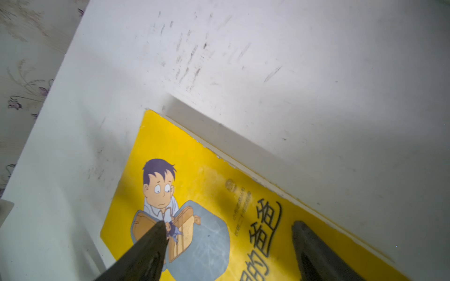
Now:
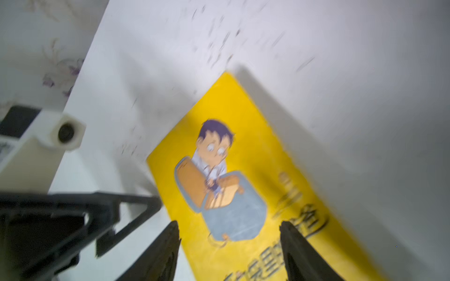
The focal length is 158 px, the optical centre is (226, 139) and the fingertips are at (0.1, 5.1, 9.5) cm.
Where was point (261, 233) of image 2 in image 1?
[231, 259]
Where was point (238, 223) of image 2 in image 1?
[206, 260]
